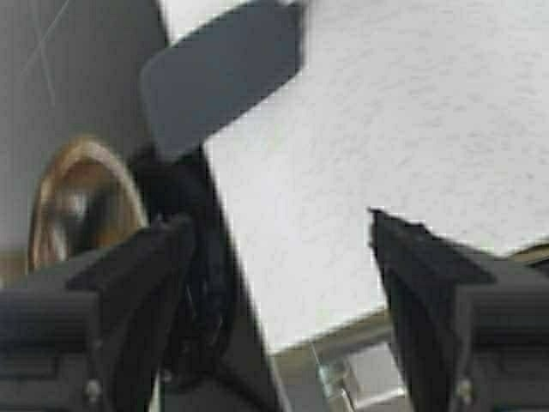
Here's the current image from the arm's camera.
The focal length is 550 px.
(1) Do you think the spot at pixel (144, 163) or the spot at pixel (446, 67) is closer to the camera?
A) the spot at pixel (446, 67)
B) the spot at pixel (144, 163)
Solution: A
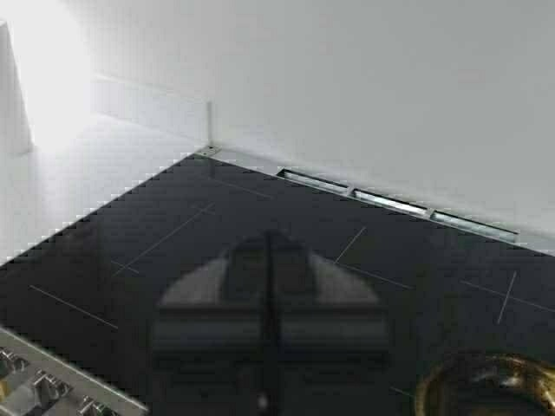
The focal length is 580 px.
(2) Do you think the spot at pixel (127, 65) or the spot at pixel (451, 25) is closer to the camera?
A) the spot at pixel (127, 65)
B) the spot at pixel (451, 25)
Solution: B
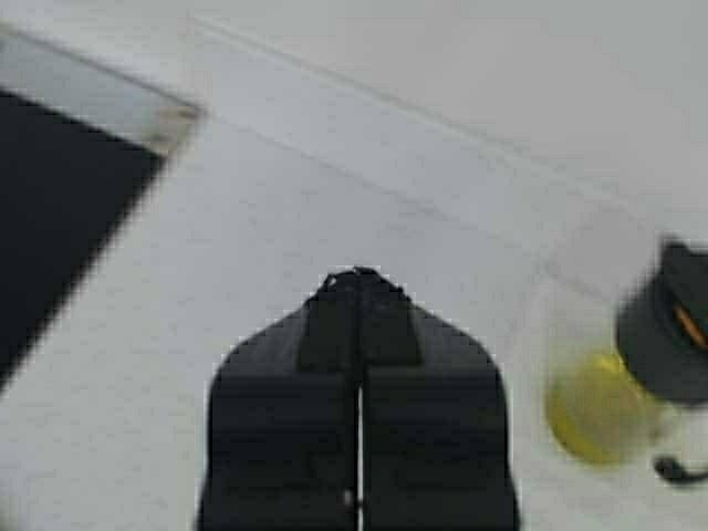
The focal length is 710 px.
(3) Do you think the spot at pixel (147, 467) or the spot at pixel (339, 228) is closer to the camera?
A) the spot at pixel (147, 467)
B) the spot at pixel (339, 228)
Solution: A
